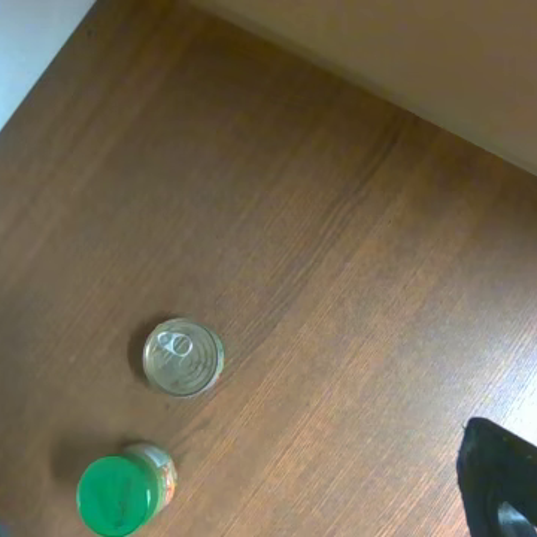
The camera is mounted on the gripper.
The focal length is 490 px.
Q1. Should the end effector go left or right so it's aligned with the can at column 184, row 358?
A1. Easy: left.

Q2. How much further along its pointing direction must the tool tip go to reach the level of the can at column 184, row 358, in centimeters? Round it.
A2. I'd say 32 centimeters.

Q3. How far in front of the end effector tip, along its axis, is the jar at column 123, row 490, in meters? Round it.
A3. Something like 0.22 meters.

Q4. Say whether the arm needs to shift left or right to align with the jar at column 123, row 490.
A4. I'm going with left.

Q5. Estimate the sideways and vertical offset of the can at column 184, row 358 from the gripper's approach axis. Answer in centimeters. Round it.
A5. Move 3 centimeters to the left and 20 centimeters down.

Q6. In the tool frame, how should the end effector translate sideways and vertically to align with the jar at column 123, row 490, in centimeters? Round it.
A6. Aligning the claw with the jar at column 123, row 490 in gripper coordinates takes 8 centimeters to the left and 27 centimeters down.

